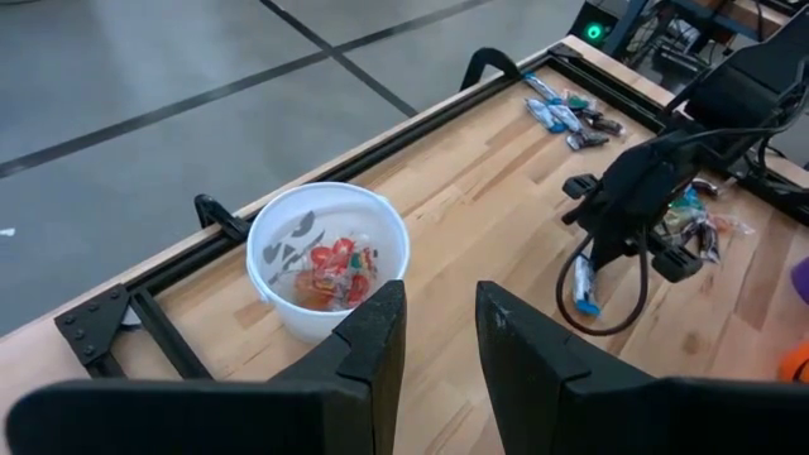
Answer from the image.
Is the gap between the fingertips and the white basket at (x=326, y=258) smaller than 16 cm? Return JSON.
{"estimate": false}
